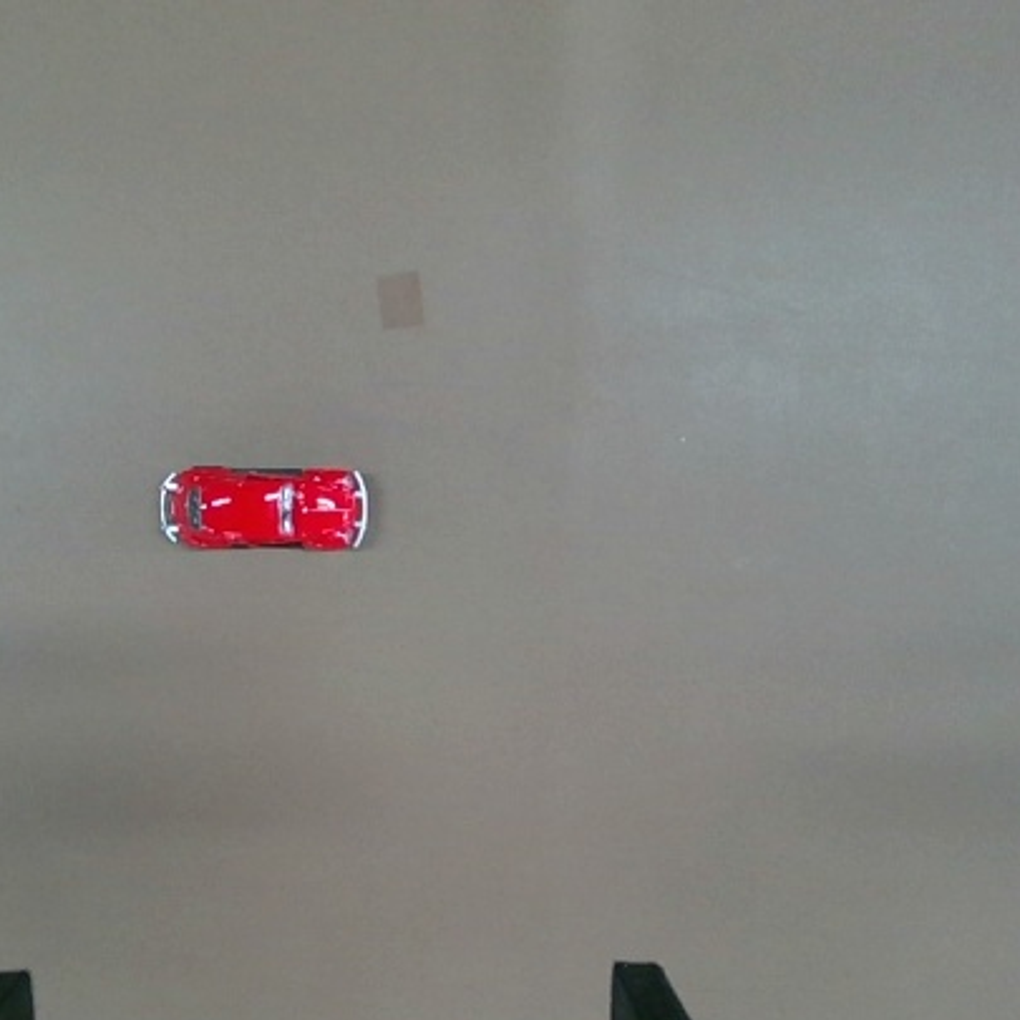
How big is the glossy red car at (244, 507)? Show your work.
Actual size ~ 11.8 cm
Opposite edges: (159, 506), (366, 510)
Apparent size = sqrt((366 - 159)**2 + (510 - 506)**2) = 207 px
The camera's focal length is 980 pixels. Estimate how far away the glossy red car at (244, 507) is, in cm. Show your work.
Distance from the camera = focal length * actual size / apparent size = 980 * 11.8 / 207 = 55.9 cm
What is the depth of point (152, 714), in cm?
58.8
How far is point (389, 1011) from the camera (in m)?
0.611
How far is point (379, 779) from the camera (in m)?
0.589
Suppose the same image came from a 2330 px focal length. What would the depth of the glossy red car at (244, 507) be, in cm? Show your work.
Distance from the camera = focal length * actual size / apparent size = 2330 * 11.8 / 207 = 132.8 cm
